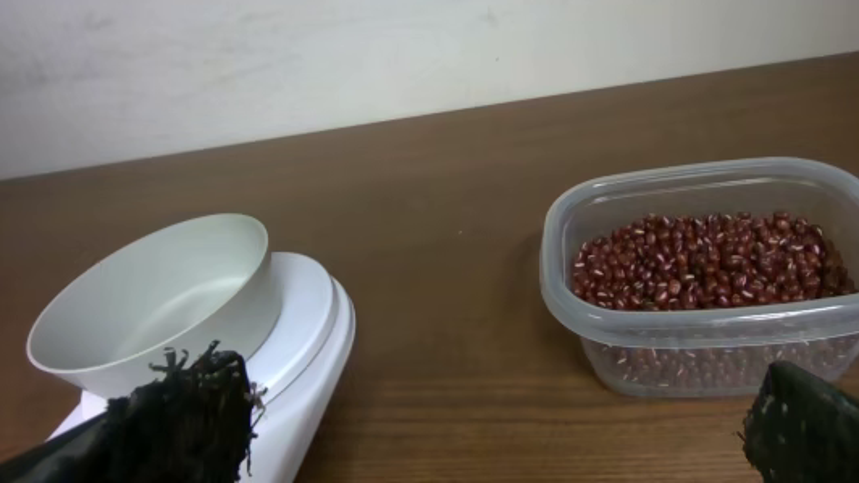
Give the depth of the bean container at pixel <698, 352> relative to the camera. (in centimeters) Roughly is fine.
=> 22 cm
What left-right shift would put the TCP in line with the smooth white plastic scale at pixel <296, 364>, in centimeters? Roughly is fine.
=> 11 cm to the left
Is the bean container at pixel <698, 352> positioned to the left or right of the gripper in this frame?
=> right
